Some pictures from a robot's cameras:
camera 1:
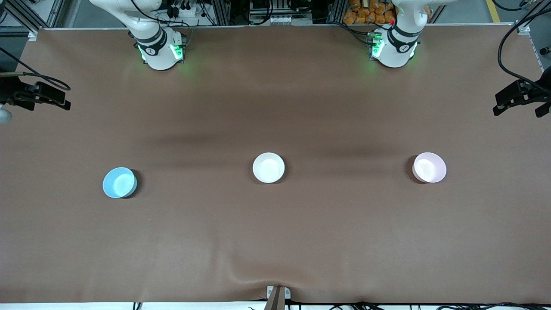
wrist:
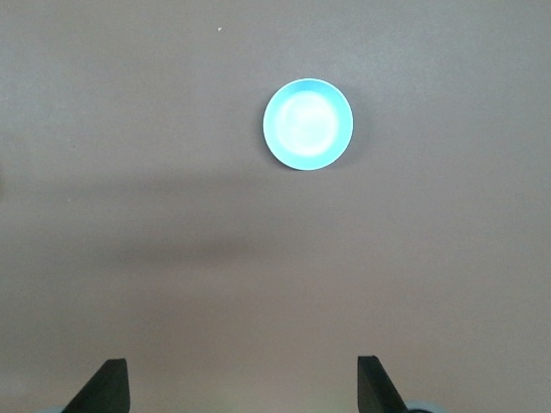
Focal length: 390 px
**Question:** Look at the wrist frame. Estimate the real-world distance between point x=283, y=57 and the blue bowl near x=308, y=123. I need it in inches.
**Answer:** 3.8 in.

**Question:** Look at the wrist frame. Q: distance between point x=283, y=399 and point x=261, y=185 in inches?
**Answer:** 15.1 in.

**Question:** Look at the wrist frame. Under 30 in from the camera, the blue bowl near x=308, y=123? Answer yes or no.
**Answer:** Yes.

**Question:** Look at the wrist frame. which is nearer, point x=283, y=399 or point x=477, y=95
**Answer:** Point x=477, y=95.

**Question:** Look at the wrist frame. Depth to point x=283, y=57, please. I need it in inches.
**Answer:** 21.5 in.

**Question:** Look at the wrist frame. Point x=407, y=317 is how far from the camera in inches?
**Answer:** 24.6 in.

